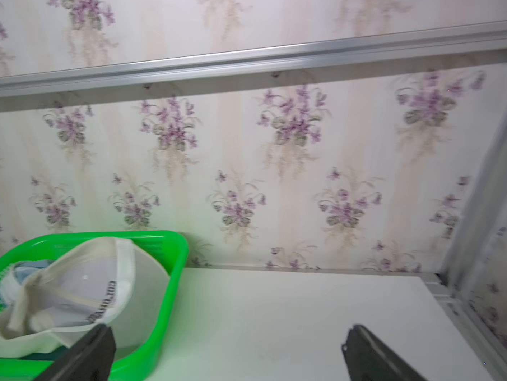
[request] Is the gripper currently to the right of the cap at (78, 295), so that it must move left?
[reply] Yes
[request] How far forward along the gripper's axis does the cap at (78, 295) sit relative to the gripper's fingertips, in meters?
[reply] 0.255
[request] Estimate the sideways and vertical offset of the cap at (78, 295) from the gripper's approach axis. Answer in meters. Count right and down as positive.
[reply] (-0.268, 0.254)
